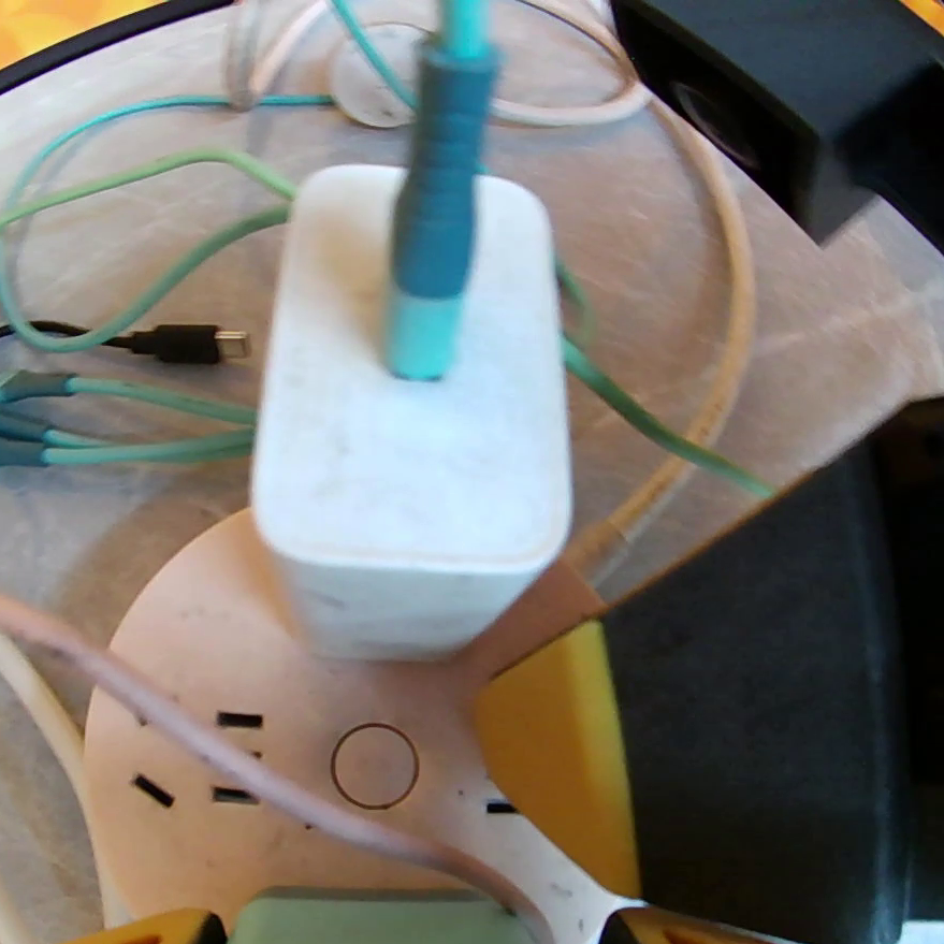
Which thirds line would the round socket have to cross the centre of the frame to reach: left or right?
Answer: right
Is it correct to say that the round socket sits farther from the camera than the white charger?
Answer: yes
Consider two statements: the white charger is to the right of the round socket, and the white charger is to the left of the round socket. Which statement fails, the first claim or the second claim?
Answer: the second claim
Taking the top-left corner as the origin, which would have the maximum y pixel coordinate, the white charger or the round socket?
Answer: the round socket
